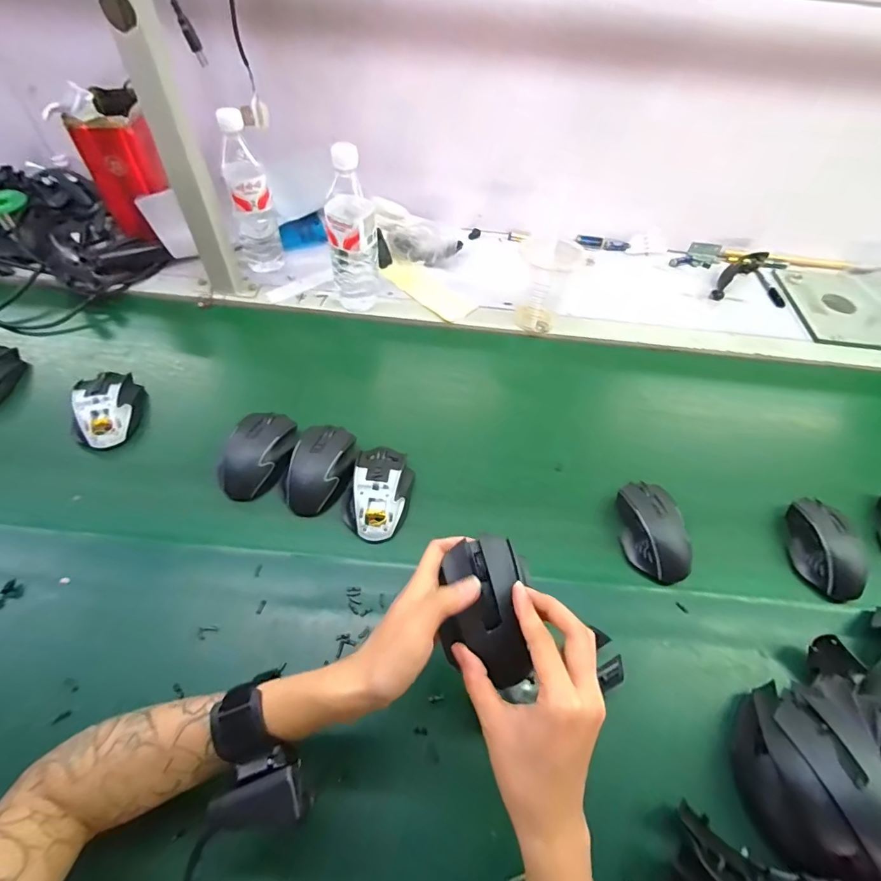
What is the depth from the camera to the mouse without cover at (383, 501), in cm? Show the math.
Edge pixels: (392, 449), (364, 541)
True span parallel to the image plane ≈ 11.1 cm
Apparent span = √((392 - 364)² + (541 - 449)²) = 96 px
Focal length ≈ 460 px
Depth = focal length · true span / apparent span = 460 · 11.1 / 96 = 53.2 cm
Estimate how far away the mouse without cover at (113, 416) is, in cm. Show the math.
Edge pixels: (108, 371), (108, 451)
True span parallel to the image plane ≈ 10.0 cm
Apparent span = 451 - 371 = 80 px
Depth = focal length · true span / apparent span = 460 · 10.0 / 80 = 57.5 cm
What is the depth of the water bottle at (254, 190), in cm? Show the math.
Edge pixels: (227, 106), (268, 273)
True span parallel to the image plane ≈ 26.1 cm
Apparent span = √((268 - 227)² + (273 - 106)²) = 172 px
Depth = focal length · true span / apparent span = 460 · 26.1 / 172 = 69.8 cm
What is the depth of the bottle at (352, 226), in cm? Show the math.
Edge pixels: (336, 142), (364, 311)
True span parallel to the image plane ≈ 24.5 cm
Apparent span = √((364 - 336)² + (311 - 142)²) = 171 px
Depth = focal length · true span / apparent span = 460 · 24.5 / 171 = 65.9 cm
